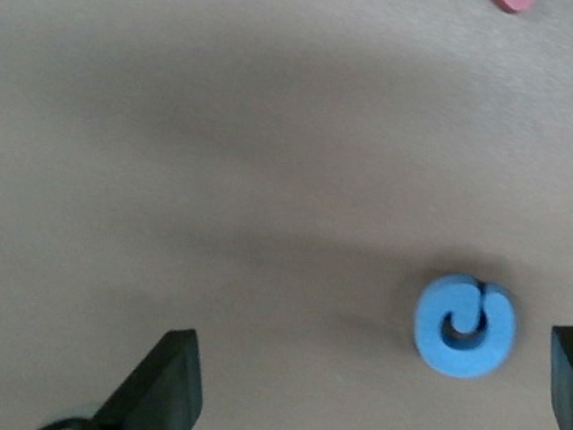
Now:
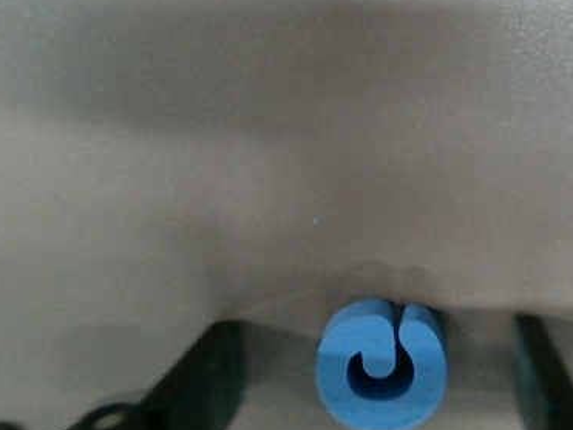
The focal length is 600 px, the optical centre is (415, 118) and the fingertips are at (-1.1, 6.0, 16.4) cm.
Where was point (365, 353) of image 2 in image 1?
[456, 312]
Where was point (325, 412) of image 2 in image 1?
[415, 354]
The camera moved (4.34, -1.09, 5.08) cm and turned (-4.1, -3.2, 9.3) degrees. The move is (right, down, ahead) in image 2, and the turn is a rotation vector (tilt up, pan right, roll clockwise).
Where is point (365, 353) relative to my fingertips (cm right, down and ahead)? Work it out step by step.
Match in image 1: (456, 312)
Lens distortion: small
With the camera's turn undone = (456, 312) rotated by (4.1, 3.2, -9.3) degrees = (516, 255)
Parallax in x = 516 − 365 = 151 px
Pixels from centre = 516 − 415 = 101 px
Depth = (focal length × move right − pixels from centre × move ahead) / parallax = (600 × 4.34 − 101 × 5.08) / 151 = (2604 − 513.08) / 151 = 2090.92 / 151 = 13.8 cm
Right of the camera = (x − centre x) × depth / focal length = (365 − 415) × 13.8 / 600 = -1.1 cm
Down from the camera = (y − centre y) × depth / focal length = (353 − 118) × 13.8 / 600 = 5.4 cm
From the fingertips = (right, down, depth) − fingertips = (-1.1, 5.4, 13.8) − (-1.1, 6.0, 16.4) = (0.0, -0.6, -2.6) cm
Between the fingers? yes
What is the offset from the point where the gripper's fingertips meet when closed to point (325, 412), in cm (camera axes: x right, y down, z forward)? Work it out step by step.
Match in image 1: (415, 354)
Lens distortion: small
With the camera's turn undone = (415, 354) rotated by (4.1, 3.2, -9.3) degrees = (482, 301)
Parallax in x = 482 − 325 = 157 px
Pixels from centre = 482 − 415 = 67 px
Depth = (focal length × move right − pixels from centre × move ahead) / parallax = (600 × 4.34 − 67 × 5.08) / 157 = (2604 − 340.36) / 157 = 2263.64 / 157 = 14.4 cm
Right of the camera = (x − centre x) × depth / focal length = (325 − 415) × 14.4 / 600 = -2.2 cm
Down from the camera = (y − centre y) × depth / focal length = (412 − 118) × 14.4 / 600 = 7.1 cm
From the fingertips = (right, down, depth) − fingertips = (-2.2, 7.1, 14.4) − (-1.1, 6.0, 16.4) = (-1.1, 1.1, -2.0) cm
Between the fingers? yes
